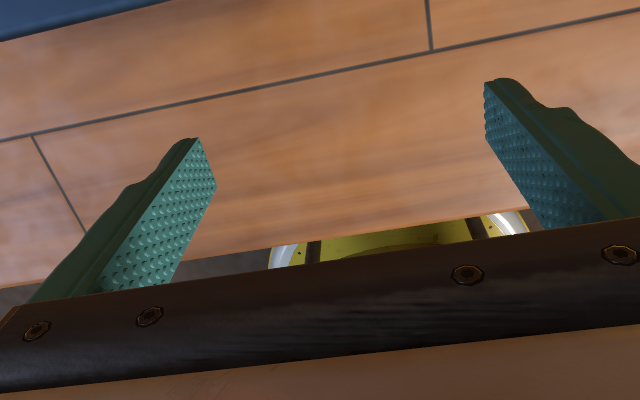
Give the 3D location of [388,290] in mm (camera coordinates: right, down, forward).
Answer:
(10, 13, 68)

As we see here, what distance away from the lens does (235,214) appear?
0.326 m

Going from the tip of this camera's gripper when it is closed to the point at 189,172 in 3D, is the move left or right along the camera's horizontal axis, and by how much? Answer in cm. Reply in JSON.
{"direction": "left", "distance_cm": 5.7}

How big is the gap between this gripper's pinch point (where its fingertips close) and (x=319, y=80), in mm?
103

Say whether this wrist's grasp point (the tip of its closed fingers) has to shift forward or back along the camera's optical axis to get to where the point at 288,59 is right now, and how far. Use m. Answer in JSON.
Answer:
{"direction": "forward", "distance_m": 0.086}

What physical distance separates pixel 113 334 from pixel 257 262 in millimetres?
1203

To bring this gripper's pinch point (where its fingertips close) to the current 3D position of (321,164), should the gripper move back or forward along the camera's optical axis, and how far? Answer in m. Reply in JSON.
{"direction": "forward", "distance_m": 0.119}

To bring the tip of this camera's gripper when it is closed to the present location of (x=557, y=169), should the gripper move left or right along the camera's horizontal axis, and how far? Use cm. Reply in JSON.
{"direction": "right", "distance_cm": 4.8}

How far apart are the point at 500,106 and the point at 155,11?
0.202 m

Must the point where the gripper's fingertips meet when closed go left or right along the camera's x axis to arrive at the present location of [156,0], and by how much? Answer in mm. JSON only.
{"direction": "left", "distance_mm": 73}

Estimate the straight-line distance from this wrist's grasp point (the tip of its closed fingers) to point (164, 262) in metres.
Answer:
0.082

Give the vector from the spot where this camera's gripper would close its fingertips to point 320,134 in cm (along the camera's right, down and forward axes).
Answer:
(-0.8, -1.7, 10.8)

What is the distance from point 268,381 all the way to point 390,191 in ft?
0.852

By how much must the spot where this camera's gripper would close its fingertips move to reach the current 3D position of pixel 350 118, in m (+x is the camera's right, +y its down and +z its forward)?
(0.011, -0.026, 0.102)

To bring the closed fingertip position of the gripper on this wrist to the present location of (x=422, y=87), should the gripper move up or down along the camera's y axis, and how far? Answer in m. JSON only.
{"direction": "up", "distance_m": 0.042}

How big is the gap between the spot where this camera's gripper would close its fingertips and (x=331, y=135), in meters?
0.110

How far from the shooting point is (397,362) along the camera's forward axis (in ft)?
0.185

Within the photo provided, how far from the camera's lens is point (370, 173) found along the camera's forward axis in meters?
0.304

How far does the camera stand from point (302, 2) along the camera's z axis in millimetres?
254

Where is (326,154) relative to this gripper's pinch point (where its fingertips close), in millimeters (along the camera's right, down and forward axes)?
(-4, -5, 115)
